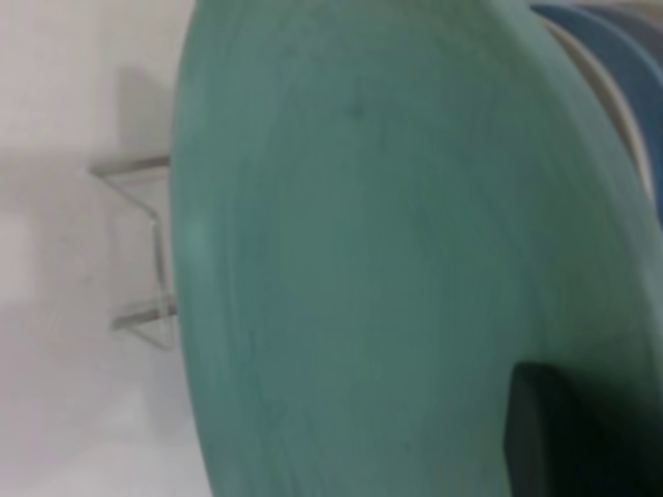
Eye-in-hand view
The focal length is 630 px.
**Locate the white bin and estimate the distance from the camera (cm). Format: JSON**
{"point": null, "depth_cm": null}

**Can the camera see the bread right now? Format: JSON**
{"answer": false}

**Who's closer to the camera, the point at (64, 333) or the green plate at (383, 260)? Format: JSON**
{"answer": "green plate at (383, 260)"}

